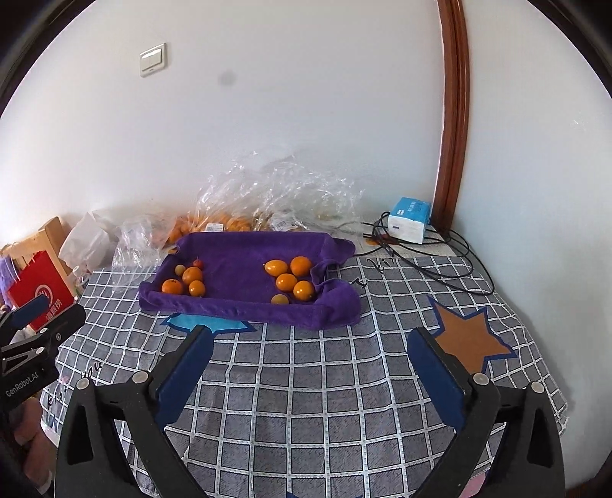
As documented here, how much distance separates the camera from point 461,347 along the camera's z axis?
284 mm

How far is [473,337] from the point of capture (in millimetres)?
295

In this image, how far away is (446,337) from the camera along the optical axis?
0.996 ft

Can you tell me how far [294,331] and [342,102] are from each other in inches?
20.60

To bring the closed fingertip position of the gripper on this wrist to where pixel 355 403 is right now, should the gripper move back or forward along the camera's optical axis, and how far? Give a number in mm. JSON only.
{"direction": "forward", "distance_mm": 114}

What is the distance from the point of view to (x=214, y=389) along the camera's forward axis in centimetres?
26.0

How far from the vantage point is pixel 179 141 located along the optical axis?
0.504 metres

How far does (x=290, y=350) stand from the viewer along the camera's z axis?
1.029 ft

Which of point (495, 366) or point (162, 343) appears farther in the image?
point (162, 343)

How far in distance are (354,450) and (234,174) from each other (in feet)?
1.949

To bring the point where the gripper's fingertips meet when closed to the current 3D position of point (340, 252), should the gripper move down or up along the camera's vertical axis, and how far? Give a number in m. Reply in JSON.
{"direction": "up", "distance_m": 0.053}

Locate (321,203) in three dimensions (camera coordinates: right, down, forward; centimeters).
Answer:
(2.8, -14.0, 56.4)

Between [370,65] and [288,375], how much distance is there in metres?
0.670

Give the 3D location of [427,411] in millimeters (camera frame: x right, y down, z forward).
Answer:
(144, 185, 219)

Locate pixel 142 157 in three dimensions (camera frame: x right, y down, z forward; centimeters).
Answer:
(-49.1, -30.0, 51.0)

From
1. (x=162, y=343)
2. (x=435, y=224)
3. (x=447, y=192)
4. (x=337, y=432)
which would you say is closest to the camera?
(x=337, y=432)

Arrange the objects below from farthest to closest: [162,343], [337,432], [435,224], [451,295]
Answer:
[435,224] → [451,295] → [162,343] → [337,432]

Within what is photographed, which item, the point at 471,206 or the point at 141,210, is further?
the point at 141,210

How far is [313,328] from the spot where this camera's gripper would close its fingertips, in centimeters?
22.1

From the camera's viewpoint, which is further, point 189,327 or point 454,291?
point 454,291

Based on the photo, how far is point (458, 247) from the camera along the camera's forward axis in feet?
1.731

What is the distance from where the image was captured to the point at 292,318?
13.47 inches

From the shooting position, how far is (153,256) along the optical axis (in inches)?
18.22

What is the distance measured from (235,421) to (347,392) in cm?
14.4

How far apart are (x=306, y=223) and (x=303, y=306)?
0.246 meters

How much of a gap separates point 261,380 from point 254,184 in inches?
17.93

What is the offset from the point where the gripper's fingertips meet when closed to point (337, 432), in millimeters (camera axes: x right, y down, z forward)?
(29, 159, 86)
